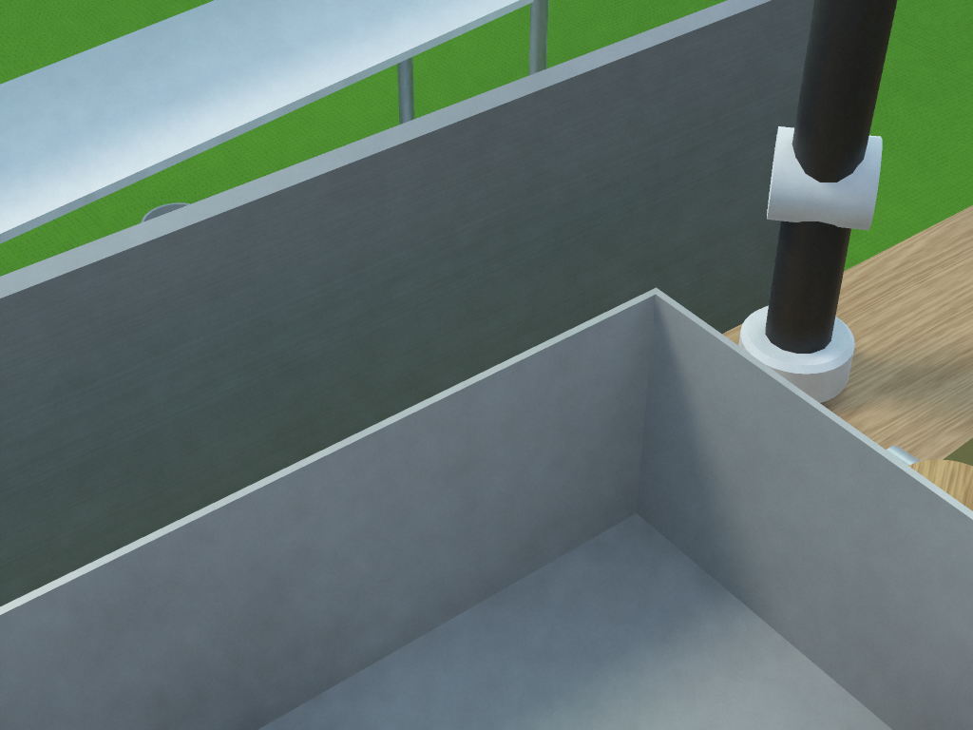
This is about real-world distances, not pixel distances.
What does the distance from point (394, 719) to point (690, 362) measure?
0.817ft

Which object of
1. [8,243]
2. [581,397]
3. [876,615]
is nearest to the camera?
[876,615]

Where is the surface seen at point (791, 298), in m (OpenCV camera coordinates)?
(0.195, -0.042, 1.021)

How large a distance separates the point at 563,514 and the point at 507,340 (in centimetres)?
31.6

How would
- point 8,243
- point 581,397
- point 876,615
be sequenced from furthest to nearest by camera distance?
point 8,243
point 581,397
point 876,615

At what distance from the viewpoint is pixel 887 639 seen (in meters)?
0.820

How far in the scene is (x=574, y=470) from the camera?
0.906 metres

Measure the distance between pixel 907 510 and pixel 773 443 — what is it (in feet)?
0.291

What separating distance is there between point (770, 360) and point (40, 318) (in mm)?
461

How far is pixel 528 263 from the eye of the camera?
1.188 metres

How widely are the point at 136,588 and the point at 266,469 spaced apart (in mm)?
396

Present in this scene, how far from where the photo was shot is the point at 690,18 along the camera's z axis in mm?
1180

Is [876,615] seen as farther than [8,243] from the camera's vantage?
No

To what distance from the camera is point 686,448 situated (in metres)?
0.901

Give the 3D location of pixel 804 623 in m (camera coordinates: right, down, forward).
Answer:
(0.174, 0.142, 0.875)

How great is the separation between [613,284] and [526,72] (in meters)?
1.648

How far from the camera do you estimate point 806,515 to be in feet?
2.740

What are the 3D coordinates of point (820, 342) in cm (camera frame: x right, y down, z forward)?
(21.9, -1.5, 104.3)

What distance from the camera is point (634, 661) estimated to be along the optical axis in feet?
2.898

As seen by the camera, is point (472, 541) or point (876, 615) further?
point (472, 541)

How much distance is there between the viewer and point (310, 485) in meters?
0.770

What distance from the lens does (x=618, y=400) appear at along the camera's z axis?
0.897 m
